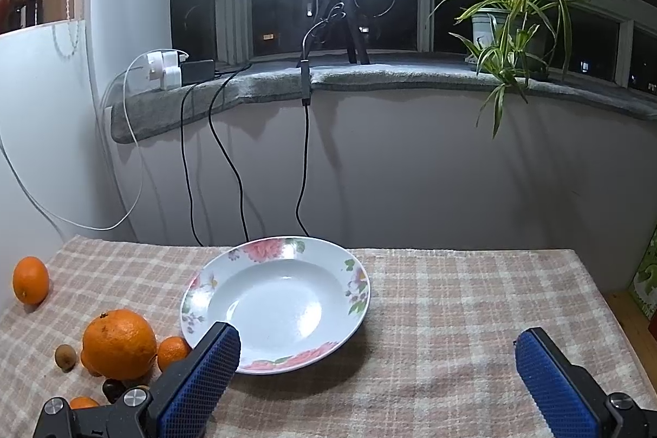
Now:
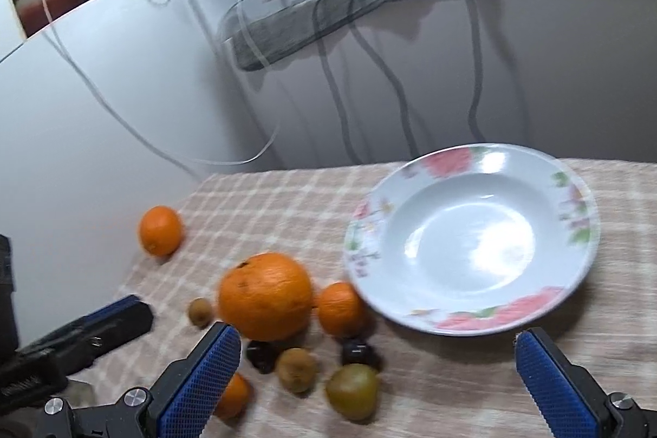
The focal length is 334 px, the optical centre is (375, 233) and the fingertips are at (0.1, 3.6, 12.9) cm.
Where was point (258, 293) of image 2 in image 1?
[115, 338]
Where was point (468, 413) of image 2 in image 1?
[272, 434]
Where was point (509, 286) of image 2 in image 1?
[300, 342]
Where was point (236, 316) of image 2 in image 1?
[99, 356]
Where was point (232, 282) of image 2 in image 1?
[95, 328]
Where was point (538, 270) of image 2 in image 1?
[322, 331]
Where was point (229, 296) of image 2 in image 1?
[93, 338]
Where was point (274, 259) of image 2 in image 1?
[127, 313]
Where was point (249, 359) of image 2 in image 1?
[106, 394]
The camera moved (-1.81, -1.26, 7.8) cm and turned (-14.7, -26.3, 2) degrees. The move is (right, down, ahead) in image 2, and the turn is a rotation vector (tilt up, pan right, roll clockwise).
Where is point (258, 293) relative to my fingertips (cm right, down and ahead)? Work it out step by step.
In image 1: (115, 338)
Lens distortion: too large to triangulate
Estimated depth ≈ 20.4 cm
Right of the camera ≈ -7.6 cm
Down from the camera ≈ 3.9 cm
From the fingertips = (right, down, depth) − fingertips = (-7.6, 3.9, 20.4) − (0.1, 3.6, 12.9) = (-7.7, 0.3, 7.5) cm
Would the fingertips close on that exact spot? no
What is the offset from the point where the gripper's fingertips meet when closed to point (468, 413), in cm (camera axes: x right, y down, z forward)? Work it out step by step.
In image 1: (272, 434)
Lens distortion: too large to triangulate
Estimated depth ≈ 16.1 cm
Right of the camera ≈ 5.2 cm
Down from the camera ≈ 10.0 cm
From the fingertips = (right, down, depth) − fingertips = (5.2, 10.0, 16.1) − (0.1, 3.6, 12.9) = (5.1, 6.4, 3.2) cm
Would the fingertips close on that exact spot? no
